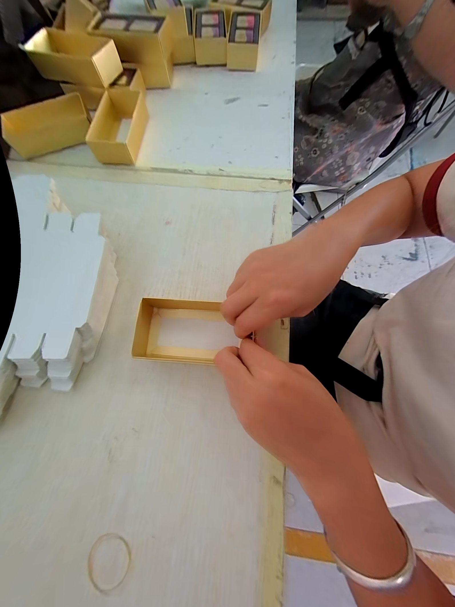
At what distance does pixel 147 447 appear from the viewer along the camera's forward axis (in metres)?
0.18

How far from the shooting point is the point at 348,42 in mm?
524

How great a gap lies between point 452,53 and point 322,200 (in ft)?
2.27

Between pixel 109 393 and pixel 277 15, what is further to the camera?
pixel 277 15

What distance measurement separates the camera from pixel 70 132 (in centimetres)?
29.3

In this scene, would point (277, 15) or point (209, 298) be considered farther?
point (277, 15)

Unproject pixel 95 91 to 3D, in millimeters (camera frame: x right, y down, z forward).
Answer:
(-205, -330, 301)

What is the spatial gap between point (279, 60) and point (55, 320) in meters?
0.58

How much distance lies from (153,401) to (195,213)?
232mm

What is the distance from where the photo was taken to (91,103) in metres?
0.32

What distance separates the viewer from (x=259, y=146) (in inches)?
12.11

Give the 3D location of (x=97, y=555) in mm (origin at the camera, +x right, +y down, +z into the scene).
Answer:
(-107, 206, 159)

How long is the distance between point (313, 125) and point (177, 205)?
581 millimetres

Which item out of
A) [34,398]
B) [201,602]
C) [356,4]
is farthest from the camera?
[356,4]

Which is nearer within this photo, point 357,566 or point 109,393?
point 357,566

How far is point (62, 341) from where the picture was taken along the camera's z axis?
181mm

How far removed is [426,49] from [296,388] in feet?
2.51

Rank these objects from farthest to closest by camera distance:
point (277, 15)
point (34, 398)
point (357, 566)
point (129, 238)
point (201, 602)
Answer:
point (277, 15)
point (129, 238)
point (34, 398)
point (201, 602)
point (357, 566)

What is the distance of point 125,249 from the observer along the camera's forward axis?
0.809ft

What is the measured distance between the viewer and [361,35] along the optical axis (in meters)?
0.51

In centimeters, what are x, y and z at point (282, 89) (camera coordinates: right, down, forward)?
(9.7, -37.7, 34.2)

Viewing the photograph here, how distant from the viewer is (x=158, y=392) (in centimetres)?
19.7

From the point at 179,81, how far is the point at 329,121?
0.46 metres
